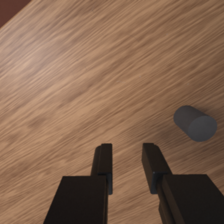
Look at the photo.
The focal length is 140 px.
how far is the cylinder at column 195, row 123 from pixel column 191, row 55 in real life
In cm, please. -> ~7 centimeters.
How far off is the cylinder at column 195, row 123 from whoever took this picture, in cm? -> ~12 centimeters.
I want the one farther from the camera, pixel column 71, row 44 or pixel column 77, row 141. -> Pixel column 77, row 141.
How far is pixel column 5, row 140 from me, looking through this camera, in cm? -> ~16 centimeters.
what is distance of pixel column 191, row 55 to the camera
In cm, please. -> ~13 centimeters.
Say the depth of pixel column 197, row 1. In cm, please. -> ~12 centimeters.
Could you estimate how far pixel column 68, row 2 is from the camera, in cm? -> ~12 centimeters.
